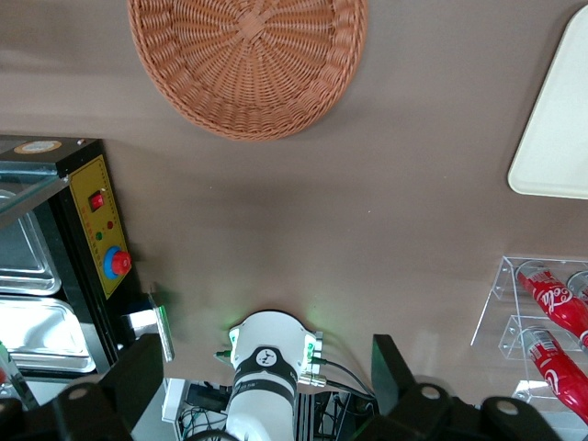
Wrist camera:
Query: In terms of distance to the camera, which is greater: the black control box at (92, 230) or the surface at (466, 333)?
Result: The surface at (466, 333).
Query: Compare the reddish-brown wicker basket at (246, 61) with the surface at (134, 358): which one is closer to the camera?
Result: Going with the surface at (134, 358).
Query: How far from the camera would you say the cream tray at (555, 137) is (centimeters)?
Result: 52.9 centimeters or so.
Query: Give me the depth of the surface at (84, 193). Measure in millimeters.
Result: 533 millimeters.
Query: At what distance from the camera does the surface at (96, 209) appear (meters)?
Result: Roughly 0.564 meters.
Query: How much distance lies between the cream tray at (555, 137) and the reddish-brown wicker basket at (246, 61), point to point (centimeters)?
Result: It's about 46.8 centimeters.
